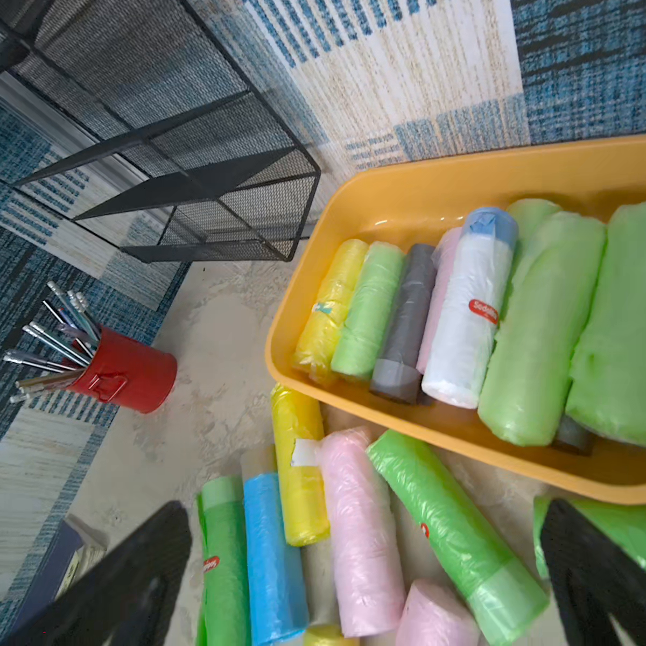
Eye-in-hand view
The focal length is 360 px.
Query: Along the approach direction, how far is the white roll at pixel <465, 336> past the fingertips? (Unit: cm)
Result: 16.7
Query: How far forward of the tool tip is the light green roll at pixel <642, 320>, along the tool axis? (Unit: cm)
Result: 12.1
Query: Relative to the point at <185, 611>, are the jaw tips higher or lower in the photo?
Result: higher
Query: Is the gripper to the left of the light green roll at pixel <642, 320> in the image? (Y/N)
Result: Y
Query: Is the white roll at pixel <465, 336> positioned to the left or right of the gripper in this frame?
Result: right
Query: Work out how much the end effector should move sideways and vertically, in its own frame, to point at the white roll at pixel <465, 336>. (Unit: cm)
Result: right by 7.1 / down by 3.8
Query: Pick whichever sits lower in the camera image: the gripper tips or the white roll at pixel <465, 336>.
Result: the gripper tips
